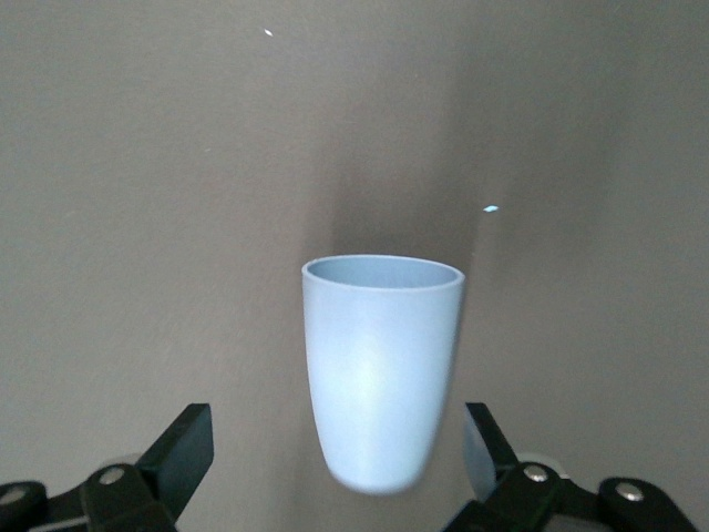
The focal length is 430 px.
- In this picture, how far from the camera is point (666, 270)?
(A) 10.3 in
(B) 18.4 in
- A
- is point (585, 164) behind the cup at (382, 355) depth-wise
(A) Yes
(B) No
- A
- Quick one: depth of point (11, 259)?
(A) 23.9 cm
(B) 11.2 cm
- A
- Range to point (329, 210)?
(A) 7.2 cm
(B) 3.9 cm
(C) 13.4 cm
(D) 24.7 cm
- D
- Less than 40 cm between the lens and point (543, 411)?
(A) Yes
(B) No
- A
